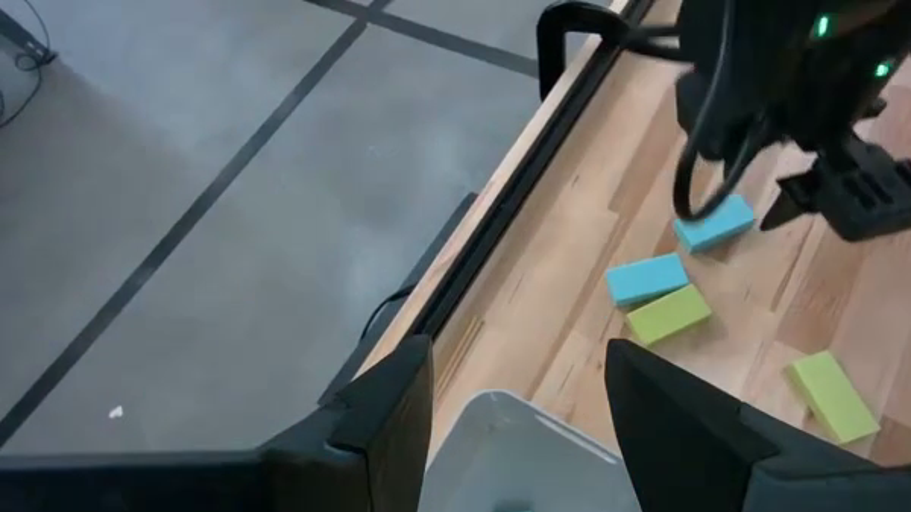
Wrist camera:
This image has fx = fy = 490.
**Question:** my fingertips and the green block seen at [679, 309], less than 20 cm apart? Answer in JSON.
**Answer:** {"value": false}

